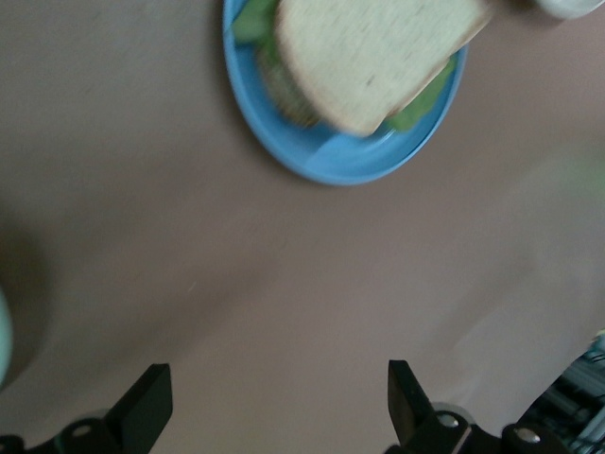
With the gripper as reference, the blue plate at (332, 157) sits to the right.
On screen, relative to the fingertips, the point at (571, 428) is lower.
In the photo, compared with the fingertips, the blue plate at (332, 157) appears higher.
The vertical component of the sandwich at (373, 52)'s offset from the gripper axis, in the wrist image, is 6.6 in up.
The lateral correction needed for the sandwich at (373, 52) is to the right.
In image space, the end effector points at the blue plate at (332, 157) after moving up.
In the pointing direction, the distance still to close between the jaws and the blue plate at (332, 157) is 5.4 in.
